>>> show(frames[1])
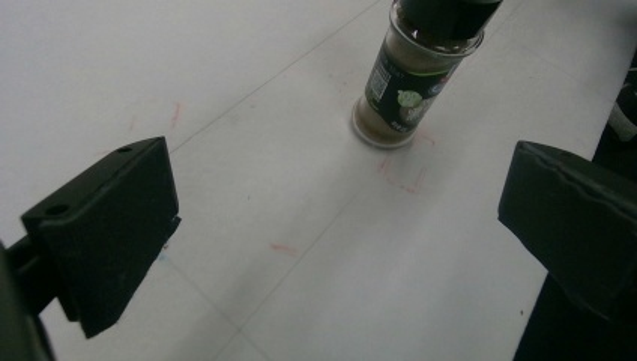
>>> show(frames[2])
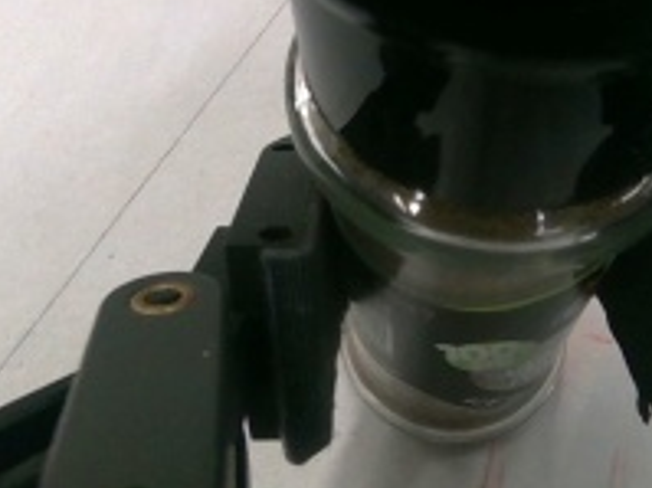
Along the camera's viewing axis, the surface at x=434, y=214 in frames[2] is 6.6 cm out.
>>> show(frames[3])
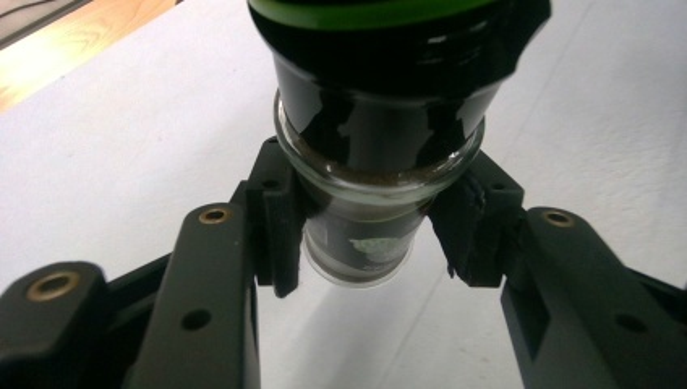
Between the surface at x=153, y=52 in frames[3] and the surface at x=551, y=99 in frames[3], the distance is 30.4 cm.
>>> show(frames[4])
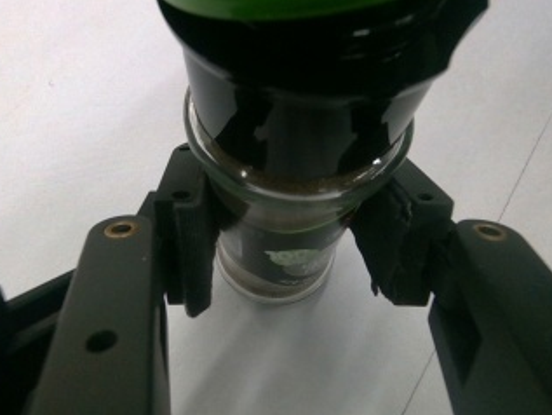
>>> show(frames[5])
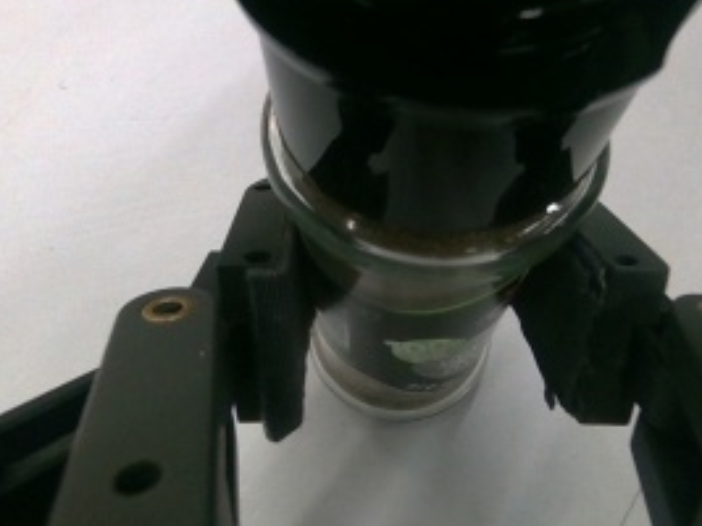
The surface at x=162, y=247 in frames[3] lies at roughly 19.4 cm from the camera.
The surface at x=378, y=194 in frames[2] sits 6.8 cm from the camera.
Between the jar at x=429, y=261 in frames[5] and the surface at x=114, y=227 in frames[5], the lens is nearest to the jar at x=429, y=261 in frames[5].
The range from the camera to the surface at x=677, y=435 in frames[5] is 5.9 cm.
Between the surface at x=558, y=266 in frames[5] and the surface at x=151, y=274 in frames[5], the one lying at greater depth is the surface at x=151, y=274 in frames[5].
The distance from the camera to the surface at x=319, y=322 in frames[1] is 15.0 cm.
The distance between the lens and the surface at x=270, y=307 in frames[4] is 13.0 cm.
